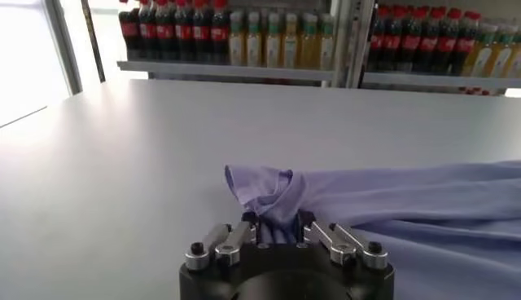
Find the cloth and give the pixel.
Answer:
(280, 200)

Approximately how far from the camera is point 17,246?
205 mm

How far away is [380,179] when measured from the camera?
0.288m

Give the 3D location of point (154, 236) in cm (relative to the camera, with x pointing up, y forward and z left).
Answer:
(-6.7, 22.1, 8.8)

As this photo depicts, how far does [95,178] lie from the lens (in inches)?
11.17

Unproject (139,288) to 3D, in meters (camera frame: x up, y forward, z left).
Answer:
(-0.091, 0.181, 0.082)

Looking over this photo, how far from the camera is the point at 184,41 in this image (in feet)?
3.445

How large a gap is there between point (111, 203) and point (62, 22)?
6.129ft

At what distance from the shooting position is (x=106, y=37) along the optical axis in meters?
1.624

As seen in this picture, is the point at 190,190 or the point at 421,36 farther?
the point at 421,36

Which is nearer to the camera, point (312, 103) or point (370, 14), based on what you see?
point (312, 103)

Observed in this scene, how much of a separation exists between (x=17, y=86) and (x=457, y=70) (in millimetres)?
2545

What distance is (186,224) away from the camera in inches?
9.21

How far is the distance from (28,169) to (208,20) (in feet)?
2.954

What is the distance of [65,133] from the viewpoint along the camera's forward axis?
1.206ft

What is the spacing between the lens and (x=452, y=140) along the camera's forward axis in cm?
40.2

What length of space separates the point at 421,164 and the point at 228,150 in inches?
9.65

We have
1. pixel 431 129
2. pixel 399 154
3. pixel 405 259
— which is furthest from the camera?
pixel 431 129
